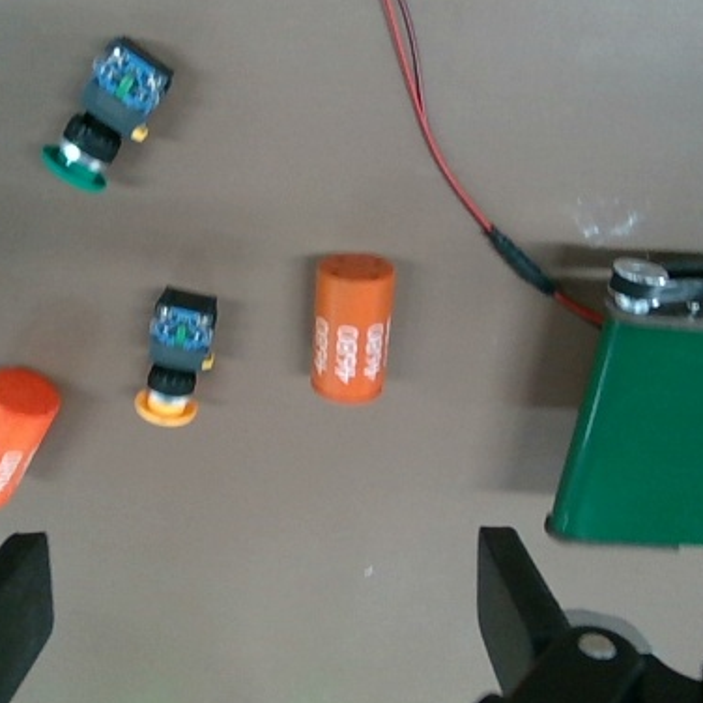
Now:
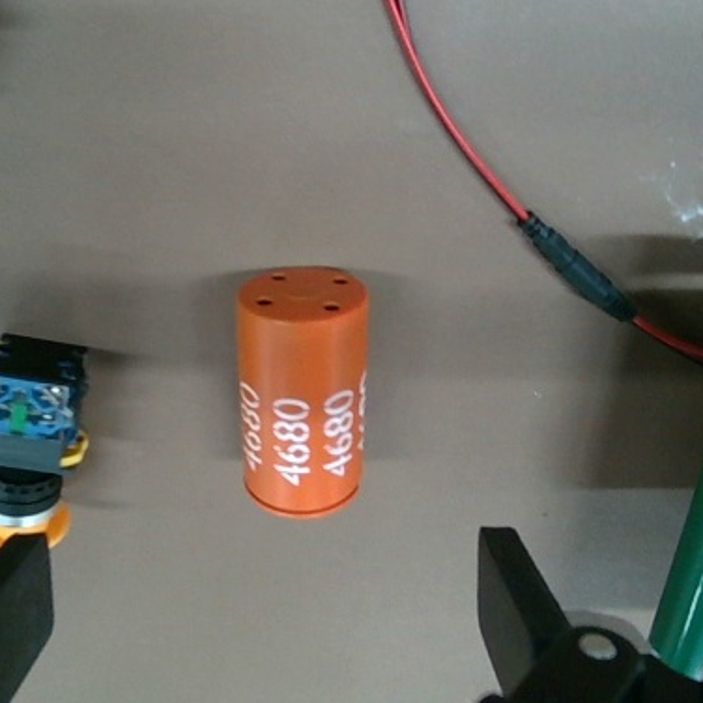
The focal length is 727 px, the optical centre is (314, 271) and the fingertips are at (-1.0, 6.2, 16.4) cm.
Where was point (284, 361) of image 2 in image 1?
[345, 305]
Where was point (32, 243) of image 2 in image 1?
[192, 231]
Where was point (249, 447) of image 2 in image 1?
[319, 359]
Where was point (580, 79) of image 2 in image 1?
[525, 149]
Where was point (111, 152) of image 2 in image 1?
[245, 178]
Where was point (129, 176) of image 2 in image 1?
[255, 193]
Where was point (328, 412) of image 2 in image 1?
[369, 337]
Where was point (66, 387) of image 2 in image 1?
[210, 318]
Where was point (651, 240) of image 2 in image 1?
[566, 247]
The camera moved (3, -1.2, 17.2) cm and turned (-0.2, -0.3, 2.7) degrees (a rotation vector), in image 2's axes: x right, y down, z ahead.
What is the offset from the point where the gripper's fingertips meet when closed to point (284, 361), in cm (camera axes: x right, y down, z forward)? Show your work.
Same point in image 1: (345, 305)
Lens distortion: small
With the camera's turn undone = (345, 305) rotated by (0.2, 0.3, -2.7) degrees = (350, 301)
Shift in x = 350 - 284 = 66 px
Pixels from centre = 350 - 314 = 36 px
Depth = (focal length * move right - pixels from centre * move ahead) / shift = (727 * 3 - 36 * 17.2) / 66 = (2181 - 619.2) / 66 = 1561.8 / 66 = 23.7 cm
Right of the camera = (x - centre x) * depth / focal length = (284 - 314) * 23.7 / 727 = -1.0 cm
Down from the camera = (y - centre y) * depth / focal length = (361 - 271) * 23.7 / 727 = 2.9 cm
From the fingertips = (right, down, depth) - fingertips = (-1.0, 2.9, 23.7) - (-1.0, 6.2, 16.4) = (0.0, -3.3, 7.3) cm
Between the fingers? no
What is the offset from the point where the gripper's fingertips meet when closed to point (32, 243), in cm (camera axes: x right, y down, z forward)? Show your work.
Same point in image 1: (192, 231)
Lens distortion: small
With the camera's turn undone = (192, 231) rotated by (0.2, 0.3, -2.7) degrees = (194, 234)
Shift in x = 194 - 32 = 162 px
Pixels from centre = 194 - 314 = -120 px
Depth = (focal length * move right - pixels from centre * move ahead) / shift = (727 * 3 - (-120) * 17.2) / 162 = (2181 - (-2064)) / 162 = 4245 / 162 = 26.2 cm
Right of the camera = (x - centre x) * depth / focal length = (32 - 314) * 26.2 / 727 = -10.2 cm
Down from the camera = (y - centre y) * depth / focal length = (243 - 271) * 26.2 / 727 = -1.0 cm
From the fingertips = (right, down, depth) - fingertips = (-10.2, -1.0, 26.2) - (-1.0, 6.2, 16.4) = (-9.2, -7.2, 9.8) cm
Between the fingers? no
